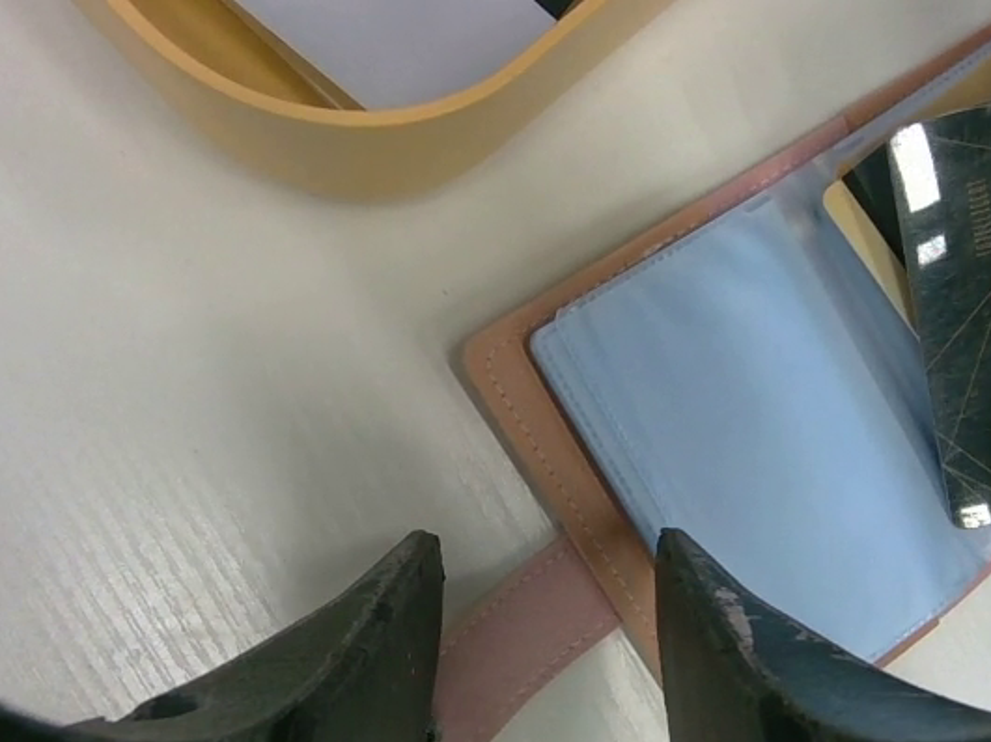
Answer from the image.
Name the horizontal side of the tan tray seen at (383, 153), as seen in the picture, where the gripper is. right
Assess: does a 0.75 in forward motion of the gripper leave the fingertips short of the tan tray seen at (383, 153)? Answer yes or no. yes
